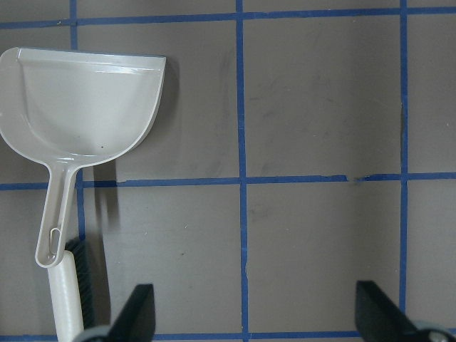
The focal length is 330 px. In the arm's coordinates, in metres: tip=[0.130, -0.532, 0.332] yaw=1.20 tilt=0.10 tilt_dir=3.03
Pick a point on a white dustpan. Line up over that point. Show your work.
White dustpan: pixel (76, 110)
Spot straight below the gripper: (244, 210)
Offset right in the picture ≈ -0.246 m
Offset up in the picture ≈ 0.151 m
Picture right, in the arm's axes = (cos(yaw), sin(yaw)) = (cos(1.20), sin(1.20)) = (0.362, 0.932)
Picture up, in the arm's axes = (-sin(yaw), cos(yaw)) = (-0.932, 0.362)
Move = offset right × picture right + offset up × picture up = -0.246 × (0.362, 0.932) + 0.151 × (-0.932, 0.362) = (-0.230, -0.175) m
New position = tip + move = (0.130, -0.532) + (-0.230, -0.175) = (-0.100, -0.707) m
Distance to move = √((-0.230)² + (-0.175)²) = 0.289 m
Lined up before moving (within 0.02 m)? 0.289 ≥ 0.02, so no
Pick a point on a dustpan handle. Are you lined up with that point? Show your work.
Dustpan handle: pixel (59, 196)
Spot straight below the gripper: (244, 210)
Offset right in the picture ≈ -0.237 m
Offset up in the picture ≈ 0.029 m
Picture right, in the arm's axes = (cos(yaw), sin(yaw)) = (cos(1.20), sin(1.20)) = (0.362, 0.932)
Picture up, in the arm's axes = (-sin(yaw), cos(yaw)) = (-0.932, 0.362)
Move = offset right × picture right + offset up × picture up = -0.237 × (0.362, 0.932) + 0.029 × (-0.932, 0.362) = (-0.113, -0.210) m
New position = tip + move = (0.130, -0.532) + (-0.113, -0.210) = (0.017, -0.742) m
Distance to move = √((-0.113)² + (-0.210)²) = 0.238 m
Lined up (within 0.02 m)? 0.238 ≥ 0.02, so no
